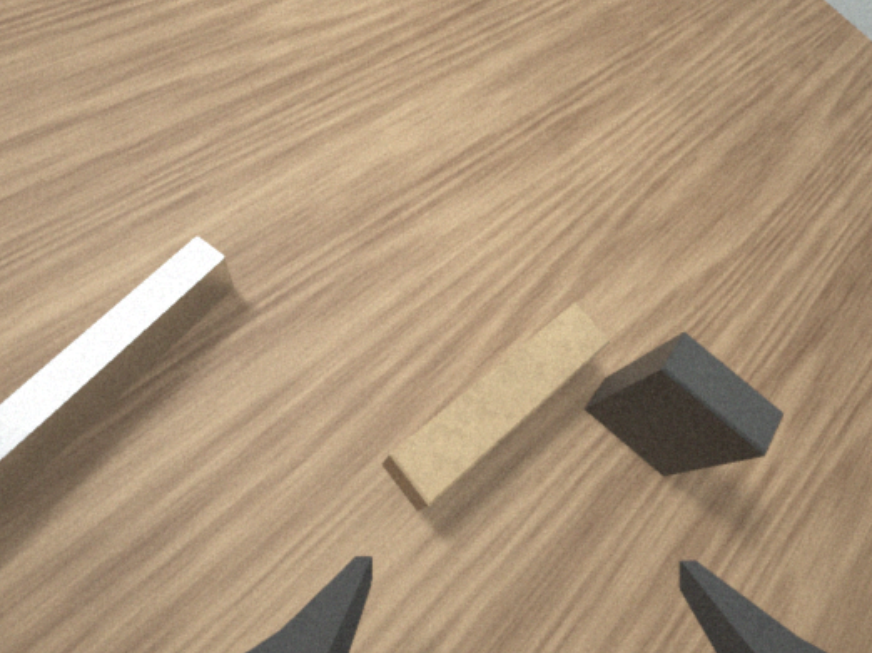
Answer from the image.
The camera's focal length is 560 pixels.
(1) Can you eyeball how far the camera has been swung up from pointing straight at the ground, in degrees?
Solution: 23
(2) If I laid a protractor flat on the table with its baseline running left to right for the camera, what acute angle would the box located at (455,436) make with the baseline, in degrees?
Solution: 40
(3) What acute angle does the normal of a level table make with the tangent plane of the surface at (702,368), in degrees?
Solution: 90
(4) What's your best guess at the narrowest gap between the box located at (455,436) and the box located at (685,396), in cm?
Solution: 1
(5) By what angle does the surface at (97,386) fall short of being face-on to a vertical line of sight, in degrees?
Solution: 90
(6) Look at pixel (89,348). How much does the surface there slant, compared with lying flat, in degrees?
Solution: 0
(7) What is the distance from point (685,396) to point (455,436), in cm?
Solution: 6
